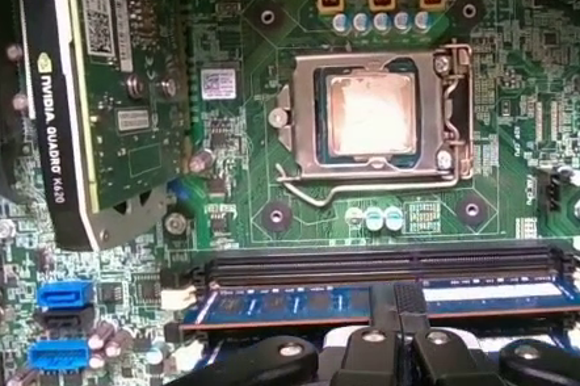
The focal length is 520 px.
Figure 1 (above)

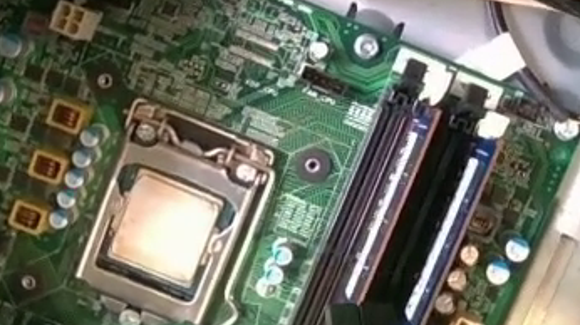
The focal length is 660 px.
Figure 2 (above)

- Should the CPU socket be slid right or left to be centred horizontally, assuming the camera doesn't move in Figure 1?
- Left.
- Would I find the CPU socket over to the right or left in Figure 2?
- Left.
